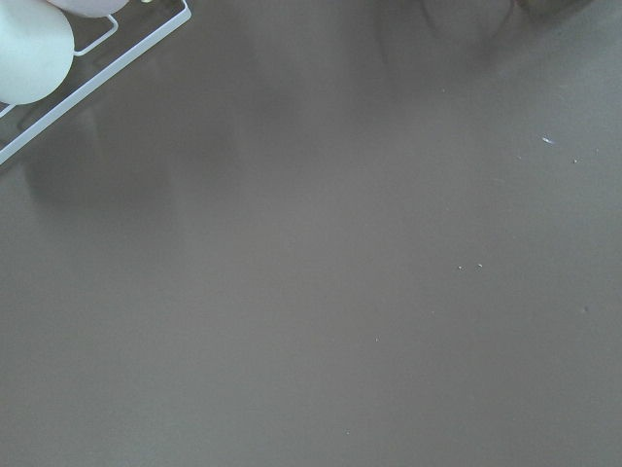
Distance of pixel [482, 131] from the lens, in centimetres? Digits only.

35.6

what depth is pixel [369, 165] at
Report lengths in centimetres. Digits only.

35.3

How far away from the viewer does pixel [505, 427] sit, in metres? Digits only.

0.354

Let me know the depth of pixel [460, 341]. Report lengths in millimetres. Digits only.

354

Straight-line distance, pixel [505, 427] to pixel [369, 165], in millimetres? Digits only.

231

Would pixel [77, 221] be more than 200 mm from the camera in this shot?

Yes

